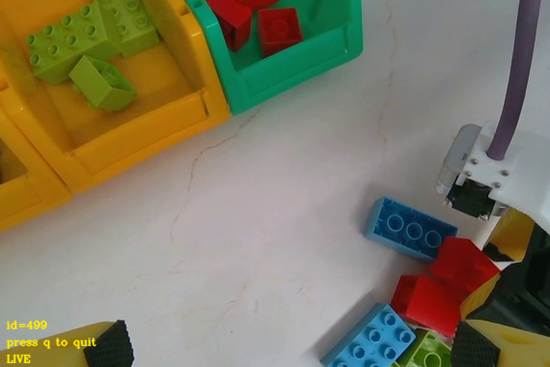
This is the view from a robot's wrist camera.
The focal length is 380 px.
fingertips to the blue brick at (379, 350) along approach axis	4.9 inches
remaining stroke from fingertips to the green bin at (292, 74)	9.0 inches
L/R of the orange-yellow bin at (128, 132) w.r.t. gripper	left
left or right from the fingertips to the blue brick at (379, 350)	right
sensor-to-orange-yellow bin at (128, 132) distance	9.9 inches
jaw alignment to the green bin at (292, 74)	0.2 inches to the right and 1.3 inches up
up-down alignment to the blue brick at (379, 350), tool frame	5.5 inches down
